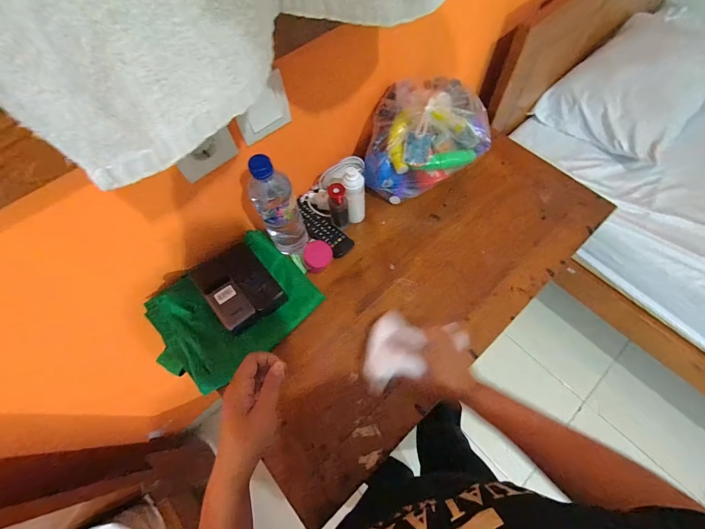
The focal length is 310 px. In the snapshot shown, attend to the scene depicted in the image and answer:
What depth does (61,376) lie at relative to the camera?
710 millimetres

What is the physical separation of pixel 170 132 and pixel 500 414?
48.9 centimetres

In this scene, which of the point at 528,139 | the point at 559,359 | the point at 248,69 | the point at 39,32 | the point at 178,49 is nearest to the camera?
the point at 39,32

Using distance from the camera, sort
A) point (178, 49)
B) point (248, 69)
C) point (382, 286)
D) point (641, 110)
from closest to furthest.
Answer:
point (178, 49), point (248, 69), point (382, 286), point (641, 110)

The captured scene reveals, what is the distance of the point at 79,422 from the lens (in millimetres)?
733

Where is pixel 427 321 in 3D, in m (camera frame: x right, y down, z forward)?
(0.130, 0.098, 0.536)

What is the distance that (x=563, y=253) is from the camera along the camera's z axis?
1.934ft

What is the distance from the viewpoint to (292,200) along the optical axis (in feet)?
1.584

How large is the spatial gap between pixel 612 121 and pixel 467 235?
71.4 cm

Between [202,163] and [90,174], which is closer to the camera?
[90,174]

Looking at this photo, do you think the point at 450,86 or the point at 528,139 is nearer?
the point at 450,86

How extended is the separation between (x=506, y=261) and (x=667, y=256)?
0.591 m

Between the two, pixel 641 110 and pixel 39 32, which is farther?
pixel 641 110

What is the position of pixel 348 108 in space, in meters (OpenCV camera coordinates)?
(-0.011, -0.379, 0.755)

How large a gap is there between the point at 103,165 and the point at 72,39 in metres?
0.067

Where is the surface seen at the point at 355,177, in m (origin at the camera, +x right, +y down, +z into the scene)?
(0.005, -0.154, 0.546)

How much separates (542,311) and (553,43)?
94.2 cm

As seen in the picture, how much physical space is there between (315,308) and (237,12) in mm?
439

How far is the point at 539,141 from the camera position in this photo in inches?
40.54

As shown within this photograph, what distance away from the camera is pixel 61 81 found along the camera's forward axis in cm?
16.1

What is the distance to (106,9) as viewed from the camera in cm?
16.4

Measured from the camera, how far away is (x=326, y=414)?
1.624 feet

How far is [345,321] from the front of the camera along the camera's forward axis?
1.820ft
